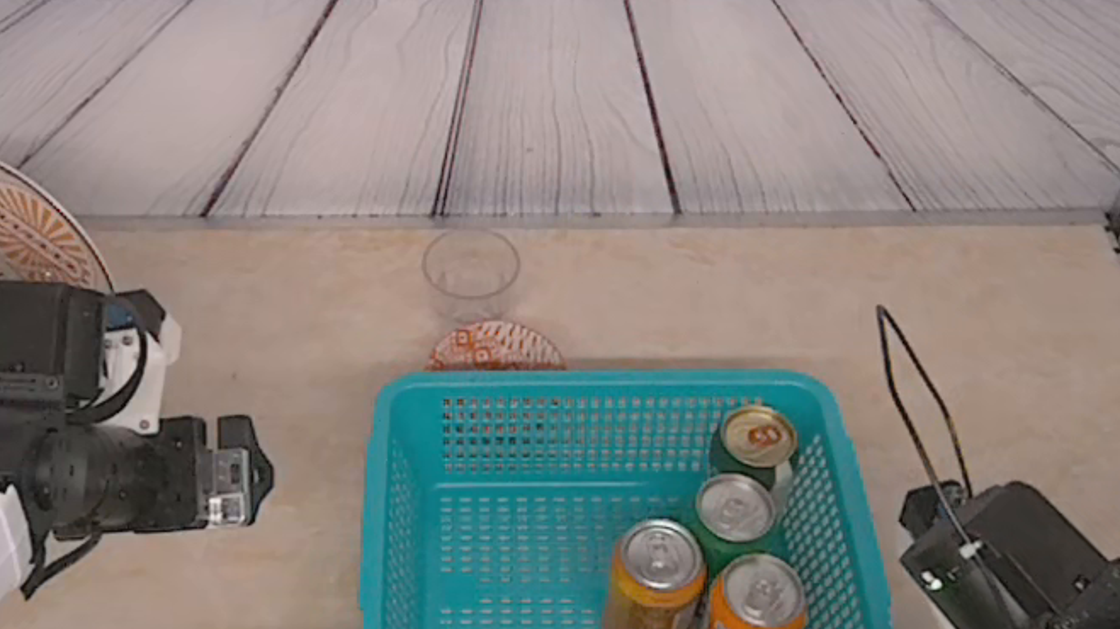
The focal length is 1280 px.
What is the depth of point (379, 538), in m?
0.90
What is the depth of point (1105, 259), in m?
1.22
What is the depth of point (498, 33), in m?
1.11
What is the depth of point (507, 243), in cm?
110.5
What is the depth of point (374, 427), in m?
0.96
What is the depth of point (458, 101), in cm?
116.4
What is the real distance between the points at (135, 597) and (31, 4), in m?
0.50
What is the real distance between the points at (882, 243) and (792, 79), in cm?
19.9
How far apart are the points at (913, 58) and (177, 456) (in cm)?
74.6
